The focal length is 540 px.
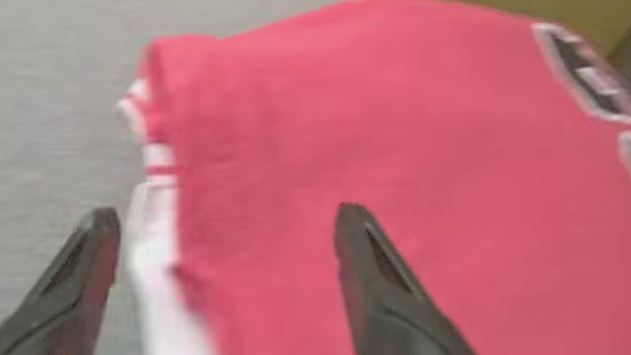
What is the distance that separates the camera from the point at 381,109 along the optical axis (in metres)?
0.161

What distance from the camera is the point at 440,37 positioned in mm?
184

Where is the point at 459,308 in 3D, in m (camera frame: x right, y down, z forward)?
(0.035, 0.033, 0.143)

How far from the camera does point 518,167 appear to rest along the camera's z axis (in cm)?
16.6

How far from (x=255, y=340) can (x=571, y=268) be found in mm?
87

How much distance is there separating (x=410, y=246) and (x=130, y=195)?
0.307ft

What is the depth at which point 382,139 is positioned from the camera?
0.157 metres

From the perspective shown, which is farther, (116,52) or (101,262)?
(116,52)

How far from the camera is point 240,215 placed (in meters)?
0.141

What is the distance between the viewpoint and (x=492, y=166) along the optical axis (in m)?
0.164

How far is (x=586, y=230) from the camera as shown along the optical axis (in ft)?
0.531

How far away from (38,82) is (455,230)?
165mm

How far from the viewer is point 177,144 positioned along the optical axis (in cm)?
14.2

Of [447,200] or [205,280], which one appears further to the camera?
[447,200]

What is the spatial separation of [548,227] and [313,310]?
0.071 meters

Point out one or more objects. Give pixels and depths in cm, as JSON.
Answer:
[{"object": "folded jersey", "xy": [456, 233], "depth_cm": 15.2}]

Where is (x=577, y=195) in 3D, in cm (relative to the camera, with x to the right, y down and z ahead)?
(7.3, 0.5, 16.7)

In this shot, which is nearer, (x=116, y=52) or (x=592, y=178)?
(x=592, y=178)
